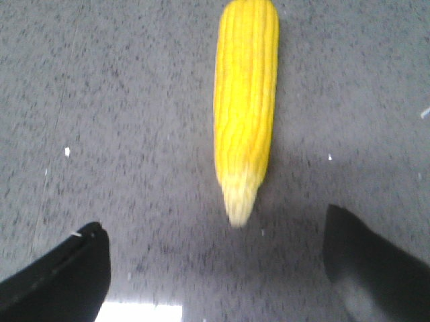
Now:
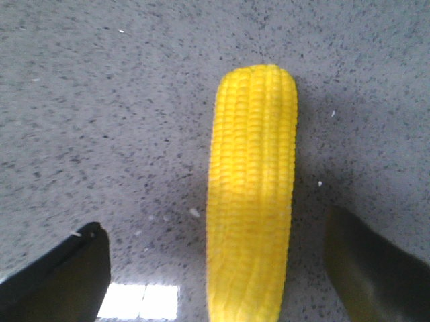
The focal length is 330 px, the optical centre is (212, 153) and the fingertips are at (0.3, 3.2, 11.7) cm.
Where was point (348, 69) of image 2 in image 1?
[318, 14]
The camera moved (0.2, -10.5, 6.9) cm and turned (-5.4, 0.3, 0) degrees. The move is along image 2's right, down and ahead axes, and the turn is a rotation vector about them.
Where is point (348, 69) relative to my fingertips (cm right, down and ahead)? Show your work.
In image 1: (318, 14)
Lens distortion: small
Without the rotation = (318, 14) rotated by (5.4, -0.3, 0) degrees = (321, -24)
Disparity in y = -24 - 69 = -93 px
Pixels from centre = -24 - 153 = -177 px
Depth = (focal length * move down - pixels from centre * move ahead) / disparity = (330 * (-10.5) - (-177) * 6.9) / (-93) = (-3465 - (-1221.3)) / (-93) = -2243.7 / (-93) = 24.1 cm
Right of the camera = (x - centre x) * depth / focal length = (348 - 212) * 24.1 / 330 = 9.9 cm
Down from the camera = (y - centre y) * depth / focal length = (69 - 153) * 24.1 / 330 = -6.1 cm
Offset = (right, down, depth) - fingertips = (9.9, -6.1, 24.1) - (0.3, 3.2, 11.7) = (9.6, -9.3, 12.4) cm
Would closing now pinch that exact spot? no
